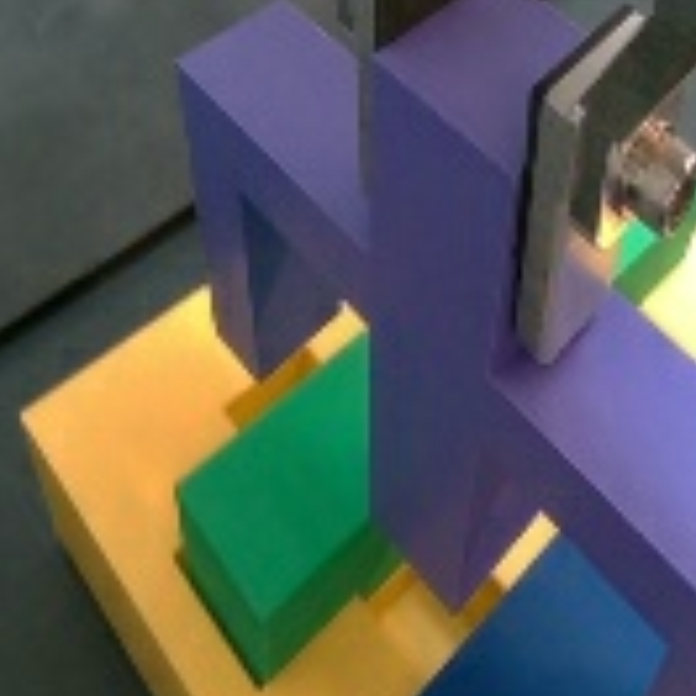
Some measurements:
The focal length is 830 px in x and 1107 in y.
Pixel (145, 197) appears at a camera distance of 36.0 cm.
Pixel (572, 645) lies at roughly 19.2 cm from the camera.
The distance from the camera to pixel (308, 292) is 22.5 cm.
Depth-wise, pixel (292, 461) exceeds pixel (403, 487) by 3.2 cm.
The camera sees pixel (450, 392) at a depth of 15.4 cm.
